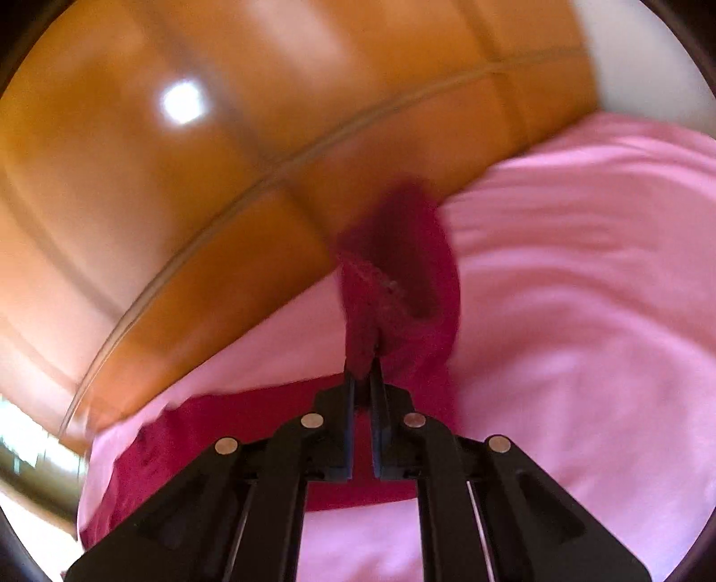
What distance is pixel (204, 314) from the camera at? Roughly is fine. 377 millimetres
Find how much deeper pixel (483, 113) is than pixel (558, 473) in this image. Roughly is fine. 170 millimetres
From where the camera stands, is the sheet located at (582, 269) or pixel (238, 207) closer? The sheet located at (582, 269)
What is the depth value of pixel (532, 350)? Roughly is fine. 170 millimetres
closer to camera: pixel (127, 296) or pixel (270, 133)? Pixel (270, 133)
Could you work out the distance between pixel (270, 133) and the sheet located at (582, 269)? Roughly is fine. 338 millimetres
